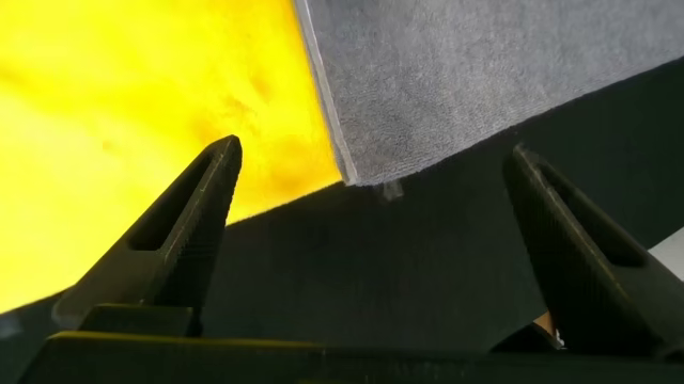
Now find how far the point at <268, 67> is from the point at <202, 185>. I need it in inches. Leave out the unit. 4.4
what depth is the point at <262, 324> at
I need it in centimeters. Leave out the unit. 21.7
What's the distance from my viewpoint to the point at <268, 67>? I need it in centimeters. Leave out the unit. 18.8
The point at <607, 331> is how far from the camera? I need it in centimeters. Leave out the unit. 7.4
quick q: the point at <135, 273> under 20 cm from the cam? Yes.
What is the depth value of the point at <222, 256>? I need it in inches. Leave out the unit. 8.0
